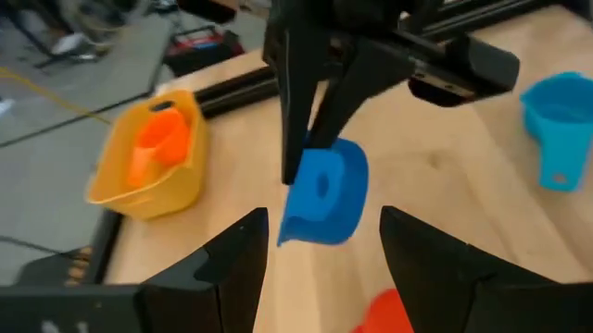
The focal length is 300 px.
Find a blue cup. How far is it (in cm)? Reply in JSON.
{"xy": [557, 101], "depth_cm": 32.1}
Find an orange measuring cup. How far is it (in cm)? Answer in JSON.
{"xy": [161, 141], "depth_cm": 47.7}
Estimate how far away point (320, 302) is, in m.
0.305
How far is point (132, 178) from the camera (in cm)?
45.5
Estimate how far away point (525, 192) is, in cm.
30.3
